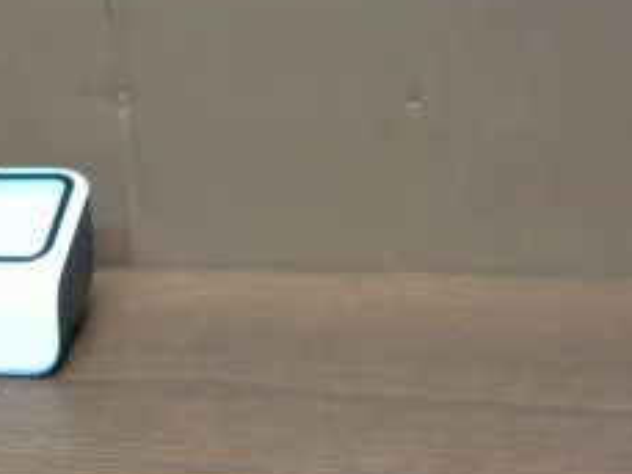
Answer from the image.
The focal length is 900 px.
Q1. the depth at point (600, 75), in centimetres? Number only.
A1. 60.1

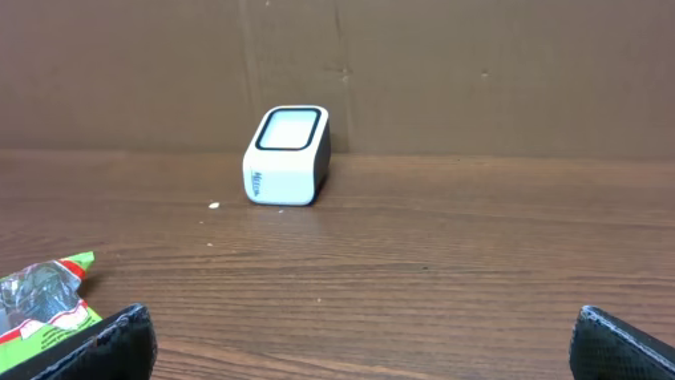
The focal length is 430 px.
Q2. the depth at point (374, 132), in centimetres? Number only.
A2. 64.4

